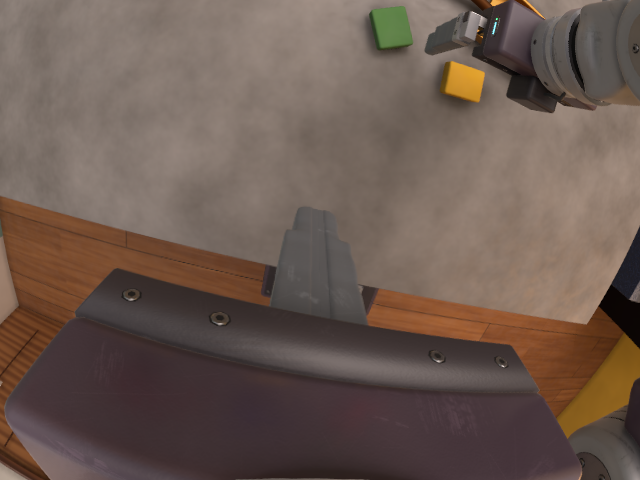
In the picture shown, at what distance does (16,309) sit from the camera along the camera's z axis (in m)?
1.434

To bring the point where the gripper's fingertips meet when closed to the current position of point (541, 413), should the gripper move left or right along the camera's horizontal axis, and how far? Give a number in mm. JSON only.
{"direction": "right", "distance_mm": 55}

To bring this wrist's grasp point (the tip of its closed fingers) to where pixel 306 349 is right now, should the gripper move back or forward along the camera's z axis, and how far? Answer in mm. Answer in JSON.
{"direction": "back", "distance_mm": 120}

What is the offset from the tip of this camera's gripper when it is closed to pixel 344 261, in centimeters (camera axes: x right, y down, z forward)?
(1.4, 1.5, -5.6)

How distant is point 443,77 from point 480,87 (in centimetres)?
4.9

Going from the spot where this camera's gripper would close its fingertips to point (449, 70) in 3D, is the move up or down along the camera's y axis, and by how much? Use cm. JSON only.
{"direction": "up", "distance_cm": 19.8}

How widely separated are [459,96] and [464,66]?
0.129 feet

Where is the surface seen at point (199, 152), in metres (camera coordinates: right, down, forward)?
(-0.157, -0.114, 0.404)

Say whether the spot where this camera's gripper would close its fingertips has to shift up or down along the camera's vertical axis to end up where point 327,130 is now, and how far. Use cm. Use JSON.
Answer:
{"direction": "up", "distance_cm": 12.9}

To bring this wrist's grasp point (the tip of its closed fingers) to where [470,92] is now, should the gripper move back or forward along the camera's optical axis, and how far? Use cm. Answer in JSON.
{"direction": "forward", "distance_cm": 16.9}

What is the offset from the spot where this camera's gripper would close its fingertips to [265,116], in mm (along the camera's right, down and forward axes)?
(-63, -146, 202)

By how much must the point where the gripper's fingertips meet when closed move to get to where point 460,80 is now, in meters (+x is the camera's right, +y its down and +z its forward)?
(0.175, -0.187, 0.163)

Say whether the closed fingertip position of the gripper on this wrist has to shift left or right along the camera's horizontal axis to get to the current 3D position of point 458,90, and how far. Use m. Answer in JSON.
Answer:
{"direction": "right", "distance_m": 0.173}

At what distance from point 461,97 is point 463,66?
40 mm

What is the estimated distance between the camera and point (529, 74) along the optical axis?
201mm

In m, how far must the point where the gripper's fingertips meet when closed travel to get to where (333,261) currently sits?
0.061

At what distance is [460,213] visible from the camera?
0.445m

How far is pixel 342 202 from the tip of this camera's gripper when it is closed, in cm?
25.8

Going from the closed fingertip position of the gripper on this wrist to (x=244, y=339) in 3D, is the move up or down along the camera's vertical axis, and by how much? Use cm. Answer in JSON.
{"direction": "down", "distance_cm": 2.6}

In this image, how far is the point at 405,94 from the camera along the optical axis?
1.239 ft
